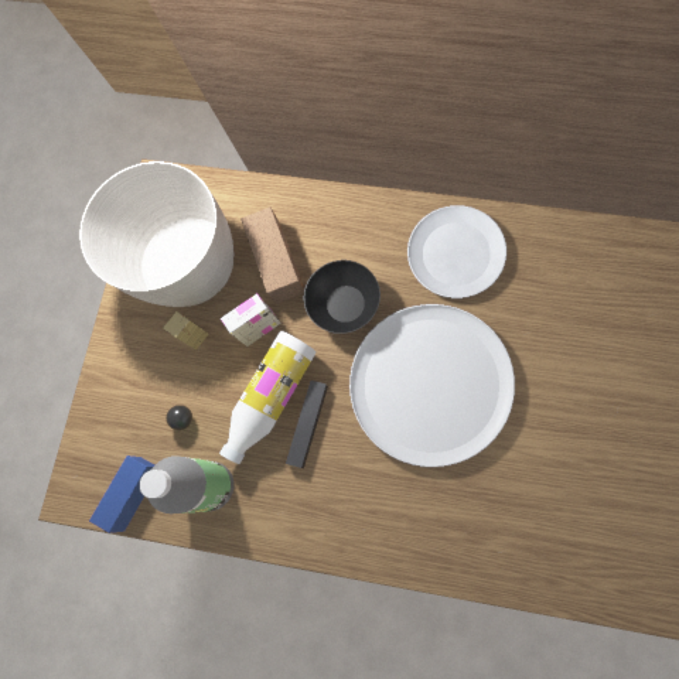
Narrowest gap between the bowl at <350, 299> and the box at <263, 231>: 0.009 m
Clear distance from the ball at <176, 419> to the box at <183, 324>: 0.082 m
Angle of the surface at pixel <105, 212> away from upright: 3°
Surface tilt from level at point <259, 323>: 89°
